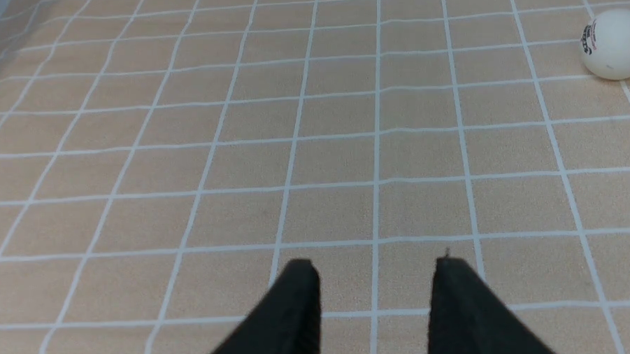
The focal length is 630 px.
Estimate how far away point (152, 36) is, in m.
0.463
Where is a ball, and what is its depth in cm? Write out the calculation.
Position in the image: (619, 36)
Edge pixels: (612, 9), (622, 79)
Size in the image = √((622 - 612)² + (79 - 9)²) = 71 px
Physical size ≈ 4.0 cm
Depth = focal length · physical size / size in the image = 630 · 4.0 / 71 = 35.5 cm
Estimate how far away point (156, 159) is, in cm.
36.2
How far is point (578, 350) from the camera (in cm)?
25.0
